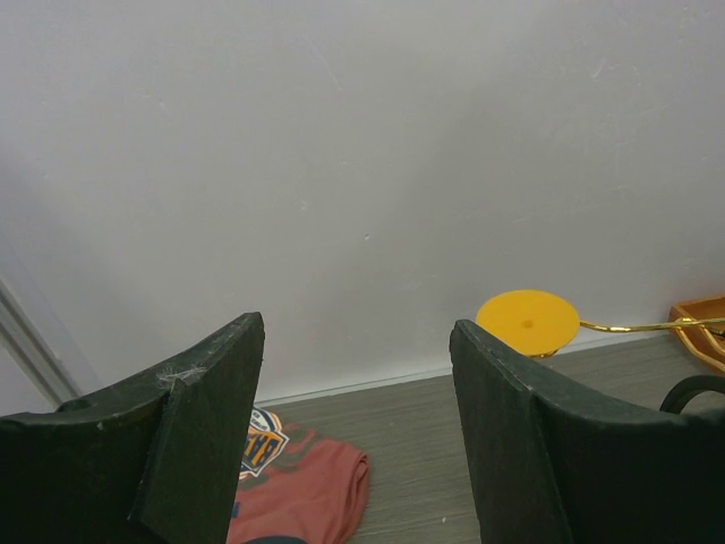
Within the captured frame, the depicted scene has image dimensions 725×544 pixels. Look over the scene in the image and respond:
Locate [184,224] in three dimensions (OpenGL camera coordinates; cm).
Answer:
(-22.0, 6.0, -54.5)

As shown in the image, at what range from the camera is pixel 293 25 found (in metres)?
0.444

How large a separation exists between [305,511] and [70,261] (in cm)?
42.2

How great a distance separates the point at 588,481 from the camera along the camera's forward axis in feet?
0.201

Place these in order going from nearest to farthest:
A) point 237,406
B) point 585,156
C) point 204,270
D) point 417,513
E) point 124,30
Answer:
point 237,406 → point 124,30 → point 417,513 → point 585,156 → point 204,270

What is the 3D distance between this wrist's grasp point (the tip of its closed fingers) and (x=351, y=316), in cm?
48.2

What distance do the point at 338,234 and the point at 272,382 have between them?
0.889 ft

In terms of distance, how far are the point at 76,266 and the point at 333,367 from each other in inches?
14.71

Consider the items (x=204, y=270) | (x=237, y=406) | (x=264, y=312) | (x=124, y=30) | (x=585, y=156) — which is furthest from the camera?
(x=264, y=312)

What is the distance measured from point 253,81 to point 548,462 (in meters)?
0.482

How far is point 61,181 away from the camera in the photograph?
0.509 metres

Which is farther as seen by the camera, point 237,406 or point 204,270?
point 204,270

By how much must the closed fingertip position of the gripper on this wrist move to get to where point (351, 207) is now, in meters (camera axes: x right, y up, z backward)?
(-0.011, 0.098, -0.396)

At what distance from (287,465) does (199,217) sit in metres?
0.326

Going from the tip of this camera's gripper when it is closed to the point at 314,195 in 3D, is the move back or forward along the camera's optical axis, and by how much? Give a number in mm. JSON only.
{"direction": "forward", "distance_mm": 386}

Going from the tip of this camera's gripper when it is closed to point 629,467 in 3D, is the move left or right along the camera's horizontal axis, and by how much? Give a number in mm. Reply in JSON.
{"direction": "right", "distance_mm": 34}

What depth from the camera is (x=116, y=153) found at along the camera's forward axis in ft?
1.628

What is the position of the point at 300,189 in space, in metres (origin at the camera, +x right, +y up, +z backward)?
(-0.074, 0.100, -0.531)

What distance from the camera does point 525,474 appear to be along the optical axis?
8.3cm

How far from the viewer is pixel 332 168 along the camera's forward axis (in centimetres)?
52.0

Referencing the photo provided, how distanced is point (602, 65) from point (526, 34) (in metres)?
0.094

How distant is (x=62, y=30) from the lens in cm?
43.3

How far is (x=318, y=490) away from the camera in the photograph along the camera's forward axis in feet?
1.680

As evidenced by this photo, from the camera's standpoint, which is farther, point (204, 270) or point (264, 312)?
point (264, 312)

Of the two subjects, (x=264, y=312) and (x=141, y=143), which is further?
(x=264, y=312)

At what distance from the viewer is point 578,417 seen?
0.065m

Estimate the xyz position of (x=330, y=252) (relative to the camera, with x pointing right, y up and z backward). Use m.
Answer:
(-0.042, 0.028, -0.575)
